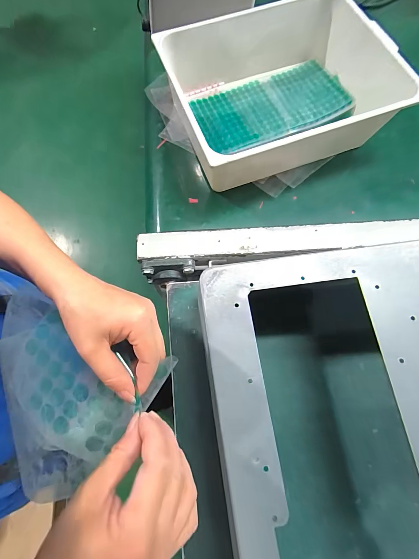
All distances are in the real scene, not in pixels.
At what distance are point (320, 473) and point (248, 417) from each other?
0.224 m

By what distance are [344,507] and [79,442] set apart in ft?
1.263

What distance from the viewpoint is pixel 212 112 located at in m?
0.514

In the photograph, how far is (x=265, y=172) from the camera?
18.61 inches

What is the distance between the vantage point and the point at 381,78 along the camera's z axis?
501mm

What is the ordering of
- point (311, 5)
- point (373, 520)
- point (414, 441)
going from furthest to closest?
point (311, 5)
point (373, 520)
point (414, 441)

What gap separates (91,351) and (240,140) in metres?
0.464

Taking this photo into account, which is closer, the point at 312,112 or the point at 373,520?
the point at 373,520

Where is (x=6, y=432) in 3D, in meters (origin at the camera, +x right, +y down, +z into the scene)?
(-0.232, 0.172, 0.303)

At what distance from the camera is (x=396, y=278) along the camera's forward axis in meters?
0.339

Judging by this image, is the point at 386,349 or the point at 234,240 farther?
the point at 234,240

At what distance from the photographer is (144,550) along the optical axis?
15.2cm

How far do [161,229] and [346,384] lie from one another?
37.8cm

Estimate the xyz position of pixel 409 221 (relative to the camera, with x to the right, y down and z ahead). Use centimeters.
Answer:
(33.7, -10.4, 49.8)

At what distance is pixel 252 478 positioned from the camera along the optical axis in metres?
0.285

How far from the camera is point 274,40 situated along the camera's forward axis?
1.688 feet

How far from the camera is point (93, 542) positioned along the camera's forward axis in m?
0.152

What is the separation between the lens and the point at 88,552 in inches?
5.90

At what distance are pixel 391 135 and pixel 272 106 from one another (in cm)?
23.6

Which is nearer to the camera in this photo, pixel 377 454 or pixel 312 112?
pixel 377 454

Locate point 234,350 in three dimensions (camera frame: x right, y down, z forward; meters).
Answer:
(0.025, 0.075, 0.309)

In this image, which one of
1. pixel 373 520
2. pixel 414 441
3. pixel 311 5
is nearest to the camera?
pixel 414 441

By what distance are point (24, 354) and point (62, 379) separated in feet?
0.166
